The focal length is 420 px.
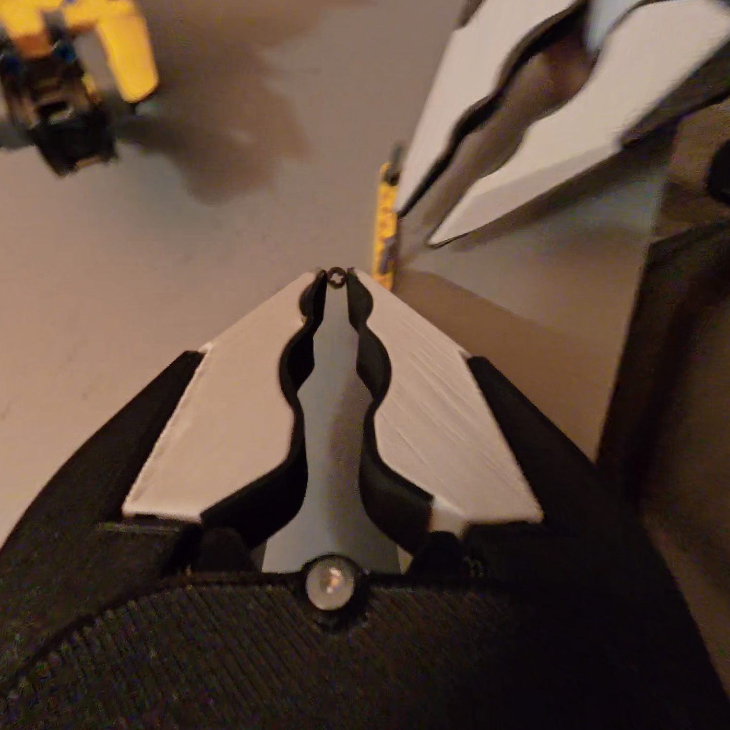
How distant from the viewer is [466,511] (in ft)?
0.226

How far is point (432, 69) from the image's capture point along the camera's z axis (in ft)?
0.740

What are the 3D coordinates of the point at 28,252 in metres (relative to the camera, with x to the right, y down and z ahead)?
(-0.150, -0.051, 0.172)

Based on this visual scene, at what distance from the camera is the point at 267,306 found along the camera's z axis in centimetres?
11.0

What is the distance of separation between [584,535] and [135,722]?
0.196 ft

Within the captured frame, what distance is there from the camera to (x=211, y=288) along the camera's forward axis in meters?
0.176

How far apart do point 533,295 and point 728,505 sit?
9.6cm

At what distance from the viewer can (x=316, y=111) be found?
0.210 metres

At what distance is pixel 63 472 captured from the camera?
0.227 feet

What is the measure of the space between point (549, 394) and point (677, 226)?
1.269m

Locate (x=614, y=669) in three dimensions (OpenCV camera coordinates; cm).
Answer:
(2.6, 3.2, 5.1)

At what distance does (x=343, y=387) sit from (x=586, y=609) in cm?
12.0

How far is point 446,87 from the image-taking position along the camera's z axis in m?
0.142

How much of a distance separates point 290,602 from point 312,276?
90 mm

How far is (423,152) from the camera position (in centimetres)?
15.0

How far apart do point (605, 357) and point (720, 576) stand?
3.12 inches

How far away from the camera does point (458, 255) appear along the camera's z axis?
0.193 m

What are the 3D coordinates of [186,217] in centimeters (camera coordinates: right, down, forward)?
(-8.5, -7.1, 18.4)
